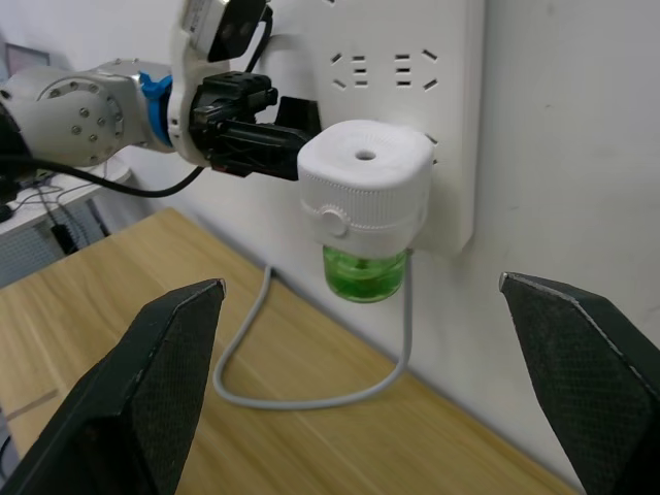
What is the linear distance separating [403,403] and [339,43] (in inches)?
12.10

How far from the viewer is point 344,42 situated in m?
0.193

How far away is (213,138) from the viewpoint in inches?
9.38

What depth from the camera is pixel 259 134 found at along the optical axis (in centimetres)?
22.5

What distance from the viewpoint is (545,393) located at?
84mm

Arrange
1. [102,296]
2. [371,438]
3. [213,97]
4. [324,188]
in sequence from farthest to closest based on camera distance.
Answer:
[102,296]
[371,438]
[213,97]
[324,188]

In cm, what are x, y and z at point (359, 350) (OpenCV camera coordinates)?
(3.2, 11.1, 42.1)

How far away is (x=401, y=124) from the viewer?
20.1 cm

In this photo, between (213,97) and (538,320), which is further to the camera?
(213,97)

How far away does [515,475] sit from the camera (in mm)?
315

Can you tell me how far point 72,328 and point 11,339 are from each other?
0.076 m

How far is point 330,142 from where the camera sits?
18.8 cm

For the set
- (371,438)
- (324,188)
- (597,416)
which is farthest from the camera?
(371,438)

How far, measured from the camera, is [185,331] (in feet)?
0.255

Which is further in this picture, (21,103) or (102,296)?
(102,296)

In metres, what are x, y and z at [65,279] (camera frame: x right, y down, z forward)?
(-0.390, 0.053, 0.589)

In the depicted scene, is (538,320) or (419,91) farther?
(419,91)

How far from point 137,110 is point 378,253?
19.5 centimetres

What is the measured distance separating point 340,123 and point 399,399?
0.273 meters

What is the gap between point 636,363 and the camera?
61 mm

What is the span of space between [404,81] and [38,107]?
0.679 ft

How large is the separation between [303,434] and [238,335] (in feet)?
0.454

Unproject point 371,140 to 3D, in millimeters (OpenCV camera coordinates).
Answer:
(20, -49, 189)
